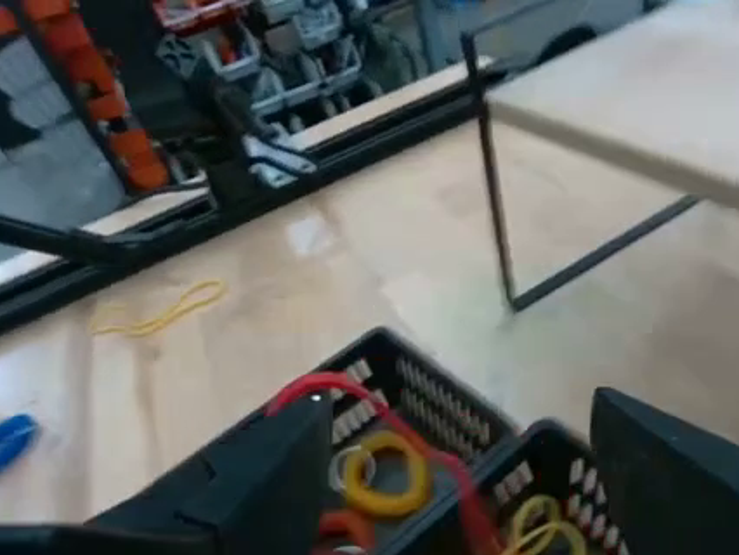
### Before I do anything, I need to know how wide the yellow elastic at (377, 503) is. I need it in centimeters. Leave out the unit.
4.7

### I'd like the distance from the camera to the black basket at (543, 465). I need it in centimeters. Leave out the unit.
24.7

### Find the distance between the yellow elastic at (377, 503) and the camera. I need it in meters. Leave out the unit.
0.284

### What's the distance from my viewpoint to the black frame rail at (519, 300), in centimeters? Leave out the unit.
38.6

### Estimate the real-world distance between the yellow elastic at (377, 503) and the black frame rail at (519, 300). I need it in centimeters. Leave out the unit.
17.3

